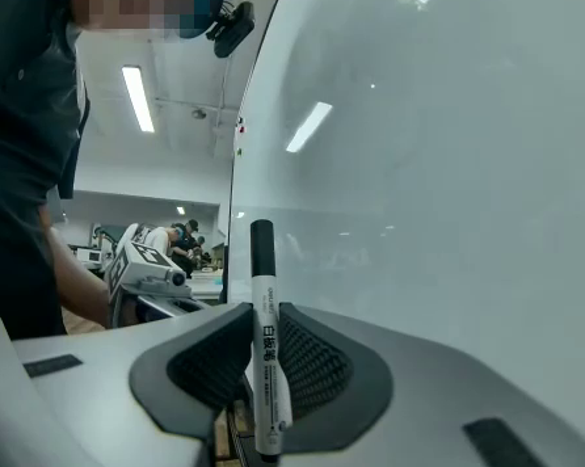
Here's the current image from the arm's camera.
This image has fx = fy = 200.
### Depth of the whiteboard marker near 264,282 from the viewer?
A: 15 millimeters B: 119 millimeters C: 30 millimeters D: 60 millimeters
B: 119 millimeters

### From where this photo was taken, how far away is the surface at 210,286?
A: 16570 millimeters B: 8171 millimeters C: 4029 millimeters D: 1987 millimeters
D: 1987 millimeters

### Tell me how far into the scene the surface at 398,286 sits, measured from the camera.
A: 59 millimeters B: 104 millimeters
B: 104 millimeters

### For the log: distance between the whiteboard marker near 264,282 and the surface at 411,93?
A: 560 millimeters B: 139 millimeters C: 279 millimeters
B: 139 millimeters

